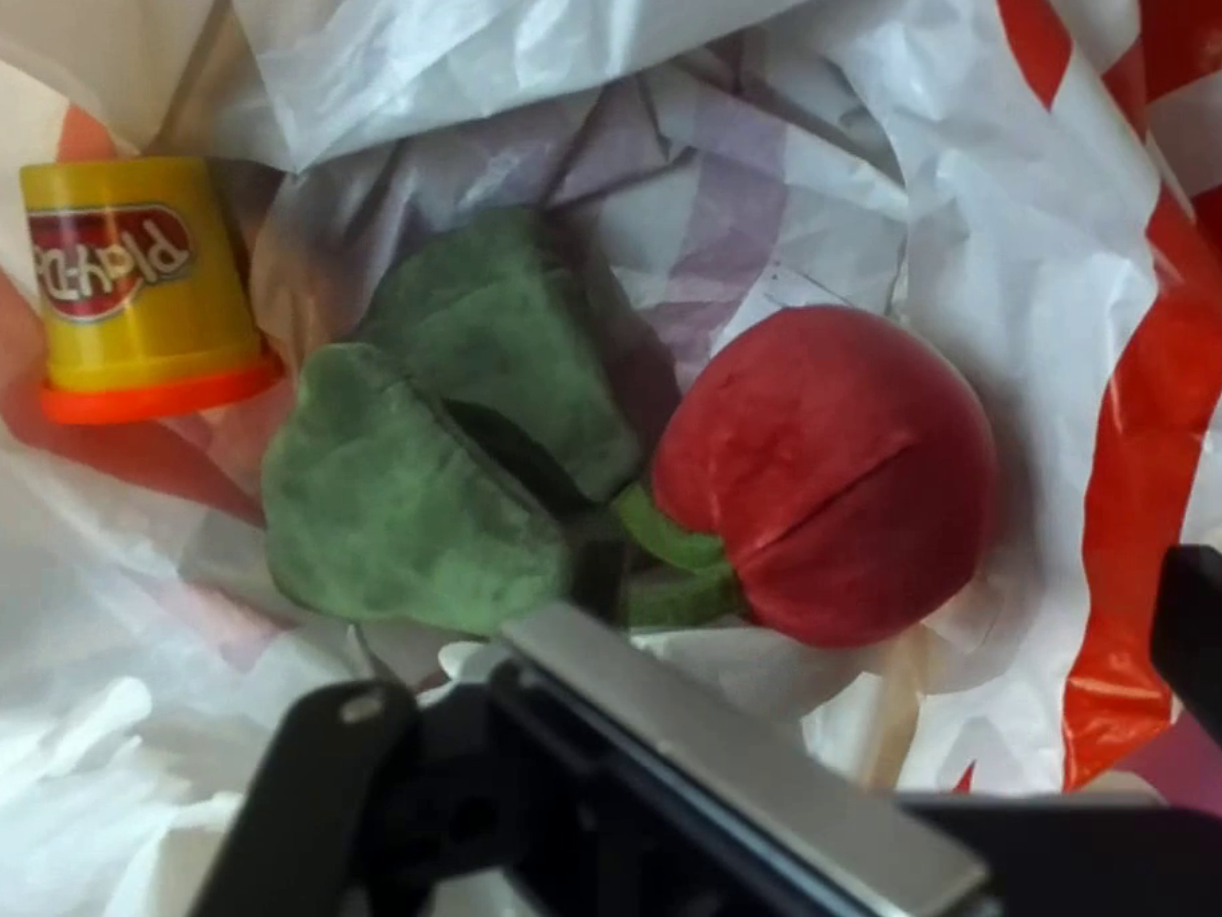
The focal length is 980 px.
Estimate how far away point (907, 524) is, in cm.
21.0
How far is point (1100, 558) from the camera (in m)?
0.218
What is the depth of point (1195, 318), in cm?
18.5
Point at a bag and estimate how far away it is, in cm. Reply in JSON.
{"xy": [1053, 287], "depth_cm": 21.1}
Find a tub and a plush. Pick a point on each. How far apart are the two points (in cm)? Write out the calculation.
Tub: at (145, 287), depth ~ 21.6 cm
Plush: at (842, 476), depth ~ 20.5 cm
Gap across the image ~ 15.7 cm
Depth gap = 21.6 - 20.5 = 1.1 cm
Total distance = sqrt(gap across the image**2 + depth gap**2) = sqrt(15.7**2 + 1.1**2) = 15.7 cm
